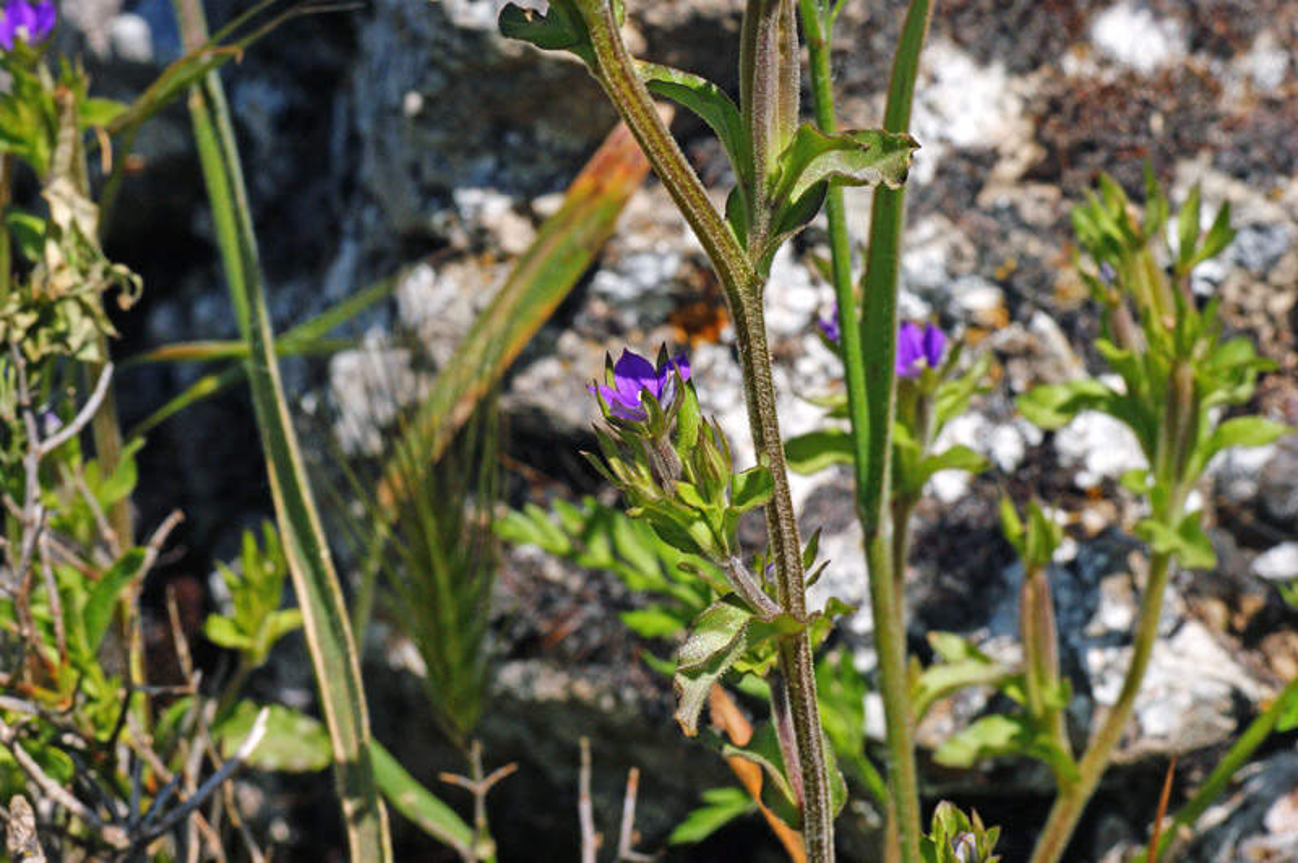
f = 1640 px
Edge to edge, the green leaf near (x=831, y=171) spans 9 mm.
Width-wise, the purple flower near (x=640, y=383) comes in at 12 mm.
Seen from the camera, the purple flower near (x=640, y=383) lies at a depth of 206 mm.
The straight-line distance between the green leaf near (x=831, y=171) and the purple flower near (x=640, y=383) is 35 mm.
